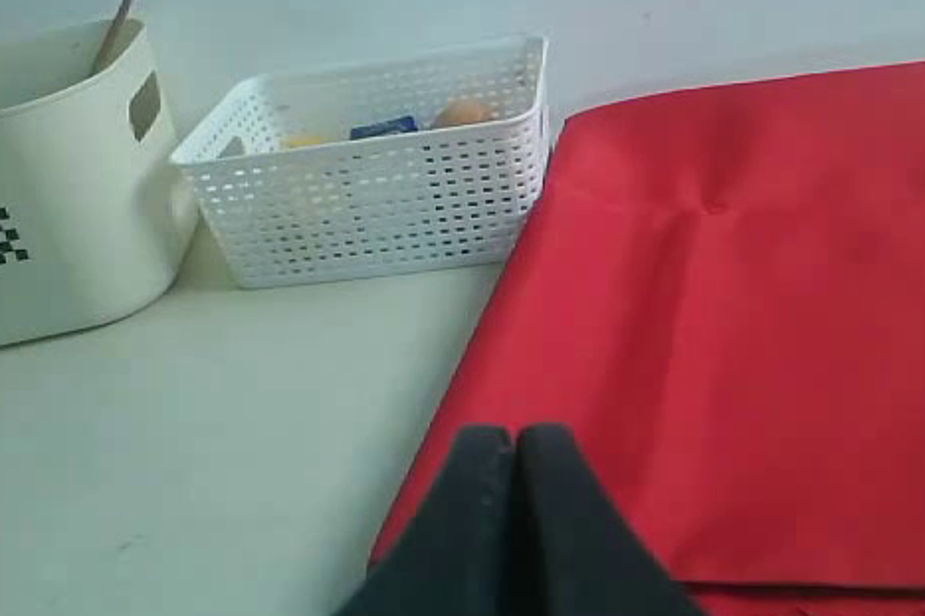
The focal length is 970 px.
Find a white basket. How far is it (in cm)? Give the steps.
Location: (420, 199)
Edge pixels: (198, 196), (547, 143)
Apparent size = √((547 - 198)² + (196 - 143)²) = 353 px
Real size ≈ 20.2 cm
Distance = focal length × real size / apparent size = 970 × 20.2 / 353 = 55.5 cm
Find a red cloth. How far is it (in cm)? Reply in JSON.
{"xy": [824, 313], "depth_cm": 44.6}
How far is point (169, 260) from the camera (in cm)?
60.9
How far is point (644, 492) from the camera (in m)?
0.373
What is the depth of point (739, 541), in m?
0.343
